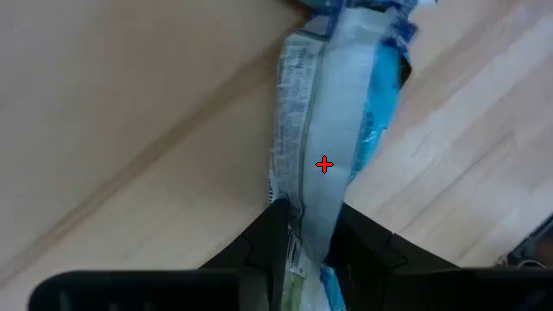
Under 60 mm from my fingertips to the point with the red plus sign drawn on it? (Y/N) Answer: Y
